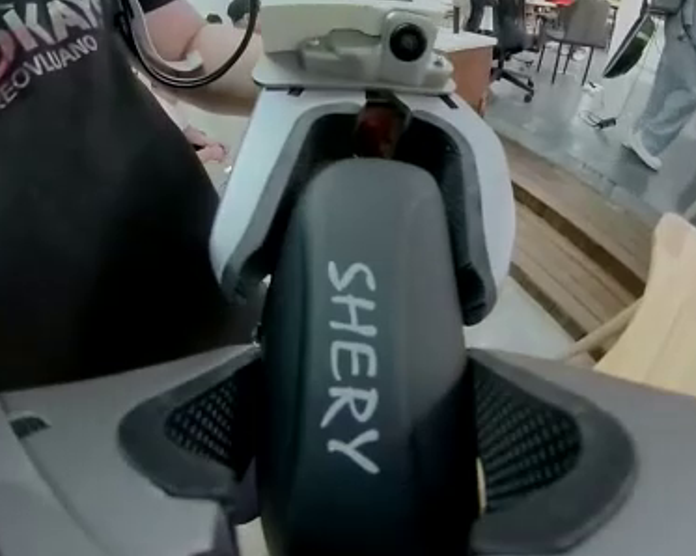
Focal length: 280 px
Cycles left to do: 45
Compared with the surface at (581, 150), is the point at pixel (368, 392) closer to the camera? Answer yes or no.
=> Yes
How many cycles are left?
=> 45 cycles
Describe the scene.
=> A black and grey robotic device with lettering down its middle fills the foreground, with a pale camera-like unit above it. A person in a black printed shirt is on the left. Behind are wooden steps, chairs and another person's legs on a grey floor.
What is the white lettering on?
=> The black central part of the device
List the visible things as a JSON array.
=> ["black device part with white lettering", "pale unit with a lens", "black mesh pads", "person in a black shirt", "black cable", "wooden steps", "chairs", "person's legs", "light wooden object"]
